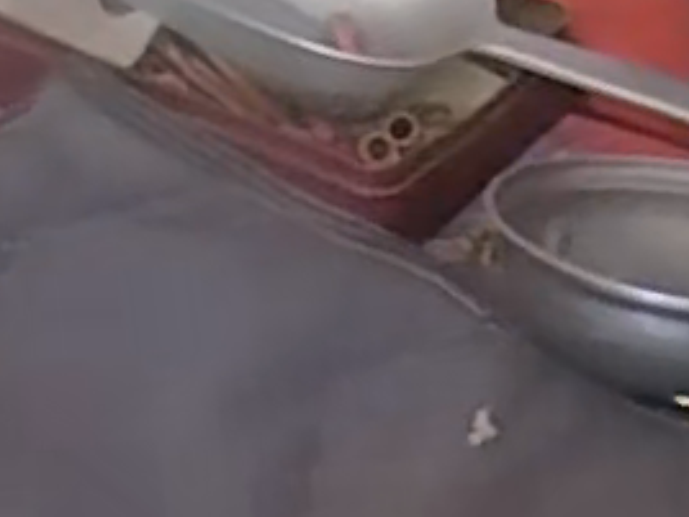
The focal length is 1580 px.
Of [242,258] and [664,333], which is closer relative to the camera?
[664,333]

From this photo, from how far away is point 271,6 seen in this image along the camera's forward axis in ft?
2.29

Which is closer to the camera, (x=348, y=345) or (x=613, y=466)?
(x=613, y=466)

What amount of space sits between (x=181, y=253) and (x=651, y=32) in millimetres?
232

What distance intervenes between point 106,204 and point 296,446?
0.15 m

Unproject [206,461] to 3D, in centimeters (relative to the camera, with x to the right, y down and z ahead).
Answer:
(-4.4, 6.5, 51.7)

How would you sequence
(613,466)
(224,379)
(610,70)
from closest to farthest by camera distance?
(613,466)
(224,379)
(610,70)

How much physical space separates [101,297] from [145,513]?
0.349 ft

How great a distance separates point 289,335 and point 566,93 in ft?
0.52

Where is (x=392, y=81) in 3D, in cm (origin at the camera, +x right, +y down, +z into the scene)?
(2.0, -7.4, 66.0)

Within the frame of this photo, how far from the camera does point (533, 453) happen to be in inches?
19.41

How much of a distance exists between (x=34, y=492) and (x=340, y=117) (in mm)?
221

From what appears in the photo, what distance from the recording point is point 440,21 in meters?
0.68

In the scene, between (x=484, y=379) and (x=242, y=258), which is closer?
(x=484, y=379)

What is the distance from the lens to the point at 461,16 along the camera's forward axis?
2.193 feet

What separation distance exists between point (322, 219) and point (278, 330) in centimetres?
5.6

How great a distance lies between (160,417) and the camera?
1.751 ft

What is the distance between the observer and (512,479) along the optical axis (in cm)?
48.4

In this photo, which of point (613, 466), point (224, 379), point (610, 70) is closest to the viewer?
point (613, 466)

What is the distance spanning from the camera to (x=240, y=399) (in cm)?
53.8

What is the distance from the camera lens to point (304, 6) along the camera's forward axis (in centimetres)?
69.6

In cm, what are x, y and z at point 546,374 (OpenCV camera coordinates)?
(6.8, 3.9, 53.2)

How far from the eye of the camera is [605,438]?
49.8cm
